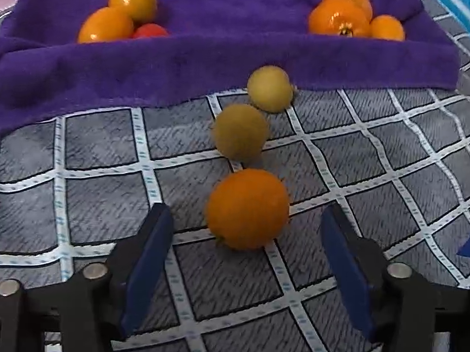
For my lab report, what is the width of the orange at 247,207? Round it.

about 0.03 meters

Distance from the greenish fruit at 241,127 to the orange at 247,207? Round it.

about 0.04 meters

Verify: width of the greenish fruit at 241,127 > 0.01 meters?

yep

